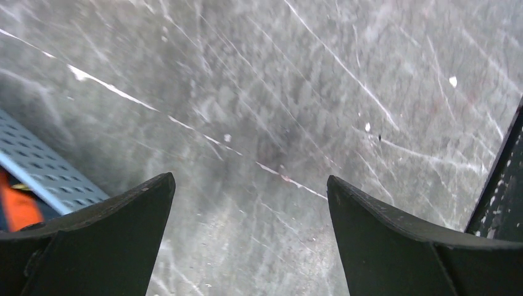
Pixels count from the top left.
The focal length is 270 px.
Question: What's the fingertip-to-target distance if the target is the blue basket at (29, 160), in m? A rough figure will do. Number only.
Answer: 0.17

